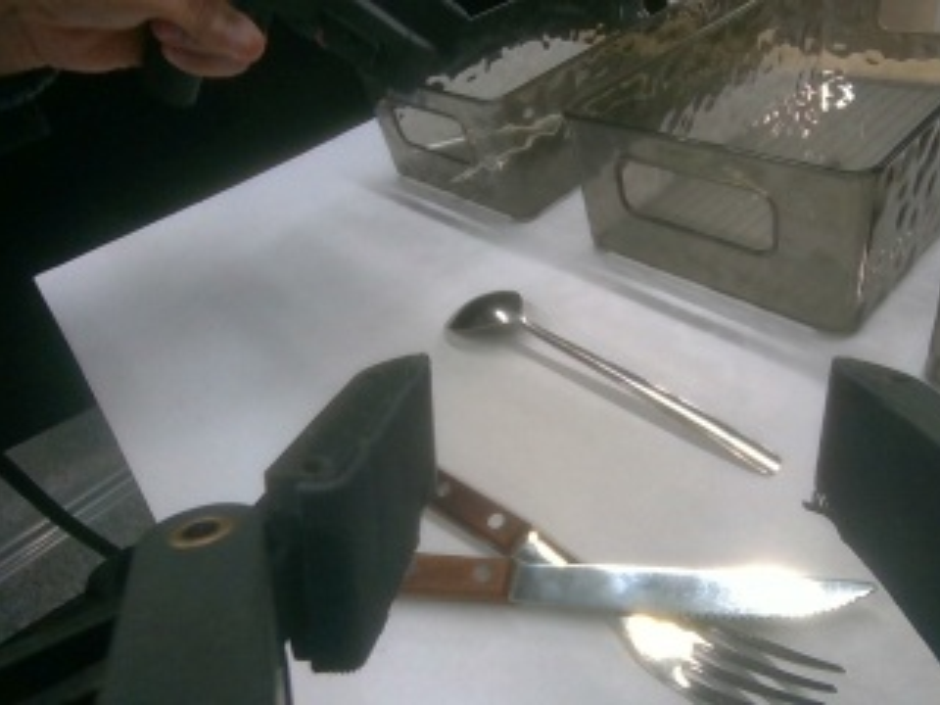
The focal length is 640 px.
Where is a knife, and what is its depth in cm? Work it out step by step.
Pixel: (709, 594)
Edge pixels: (636, 612), (638, 565)
Span in pixels = √((638 − 636)² + (612 − 565)²) = 47 px
Physical span ≈ 1.4 cm
Distance from the camera = focal length × physical span ÷ span in pixels = 640 × 1.4 ÷ 47 = 19.1 cm
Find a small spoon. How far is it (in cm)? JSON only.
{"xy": [494, 315], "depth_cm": 32.3}
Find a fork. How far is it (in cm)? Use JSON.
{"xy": [715, 662], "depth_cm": 18.1}
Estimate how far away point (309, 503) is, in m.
0.067
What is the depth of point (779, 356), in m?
0.267
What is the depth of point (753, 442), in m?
0.237
